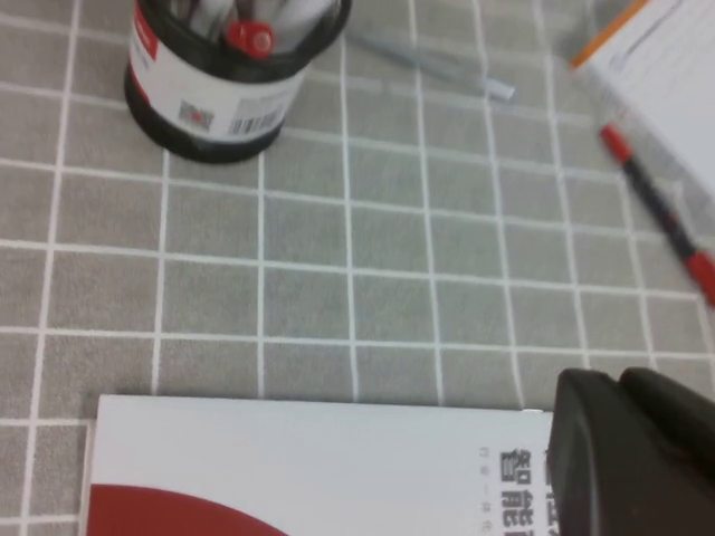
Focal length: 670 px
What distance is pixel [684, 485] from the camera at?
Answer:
Approximately 70 mm
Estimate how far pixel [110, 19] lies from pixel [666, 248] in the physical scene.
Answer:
Approximately 358 mm
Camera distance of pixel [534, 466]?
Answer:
Approximately 357 mm
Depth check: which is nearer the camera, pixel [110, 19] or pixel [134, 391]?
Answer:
Pixel [134, 391]
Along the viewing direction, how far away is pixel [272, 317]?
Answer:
Approximately 336 mm
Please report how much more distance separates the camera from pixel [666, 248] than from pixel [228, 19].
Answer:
Approximately 173 mm
